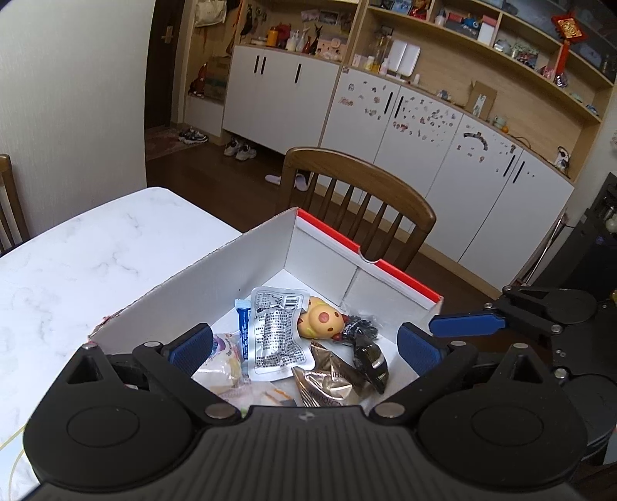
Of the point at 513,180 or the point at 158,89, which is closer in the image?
the point at 513,180

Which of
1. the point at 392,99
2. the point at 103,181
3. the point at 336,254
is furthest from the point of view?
the point at 392,99

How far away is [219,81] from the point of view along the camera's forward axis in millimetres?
2148

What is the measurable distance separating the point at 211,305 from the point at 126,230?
237mm

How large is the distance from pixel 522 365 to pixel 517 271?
1.980m

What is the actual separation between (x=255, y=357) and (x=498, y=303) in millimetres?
238

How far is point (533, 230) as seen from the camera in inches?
53.85

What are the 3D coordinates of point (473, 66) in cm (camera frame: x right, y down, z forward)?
(110.4, -125.8, 135.0)

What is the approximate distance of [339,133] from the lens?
1822mm

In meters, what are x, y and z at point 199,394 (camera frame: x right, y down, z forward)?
(-0.028, 0.036, 0.065)

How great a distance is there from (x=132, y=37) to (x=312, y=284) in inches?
43.67

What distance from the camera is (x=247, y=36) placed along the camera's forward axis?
1.885 metres

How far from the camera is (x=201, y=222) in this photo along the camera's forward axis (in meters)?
0.468

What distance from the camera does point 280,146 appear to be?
2.135m

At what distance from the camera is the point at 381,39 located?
5.144 feet

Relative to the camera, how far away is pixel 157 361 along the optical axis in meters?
0.080

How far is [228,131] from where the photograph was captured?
2439mm

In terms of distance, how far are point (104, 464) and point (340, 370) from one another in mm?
258

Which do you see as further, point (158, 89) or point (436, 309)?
point (158, 89)

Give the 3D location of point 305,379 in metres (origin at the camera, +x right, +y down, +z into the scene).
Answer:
(0.000, 0.118, 0.262)

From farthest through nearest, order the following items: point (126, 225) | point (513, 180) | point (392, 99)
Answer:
point (392, 99), point (513, 180), point (126, 225)

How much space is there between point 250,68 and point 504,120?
190.3cm

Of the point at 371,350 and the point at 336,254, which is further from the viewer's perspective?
the point at 336,254
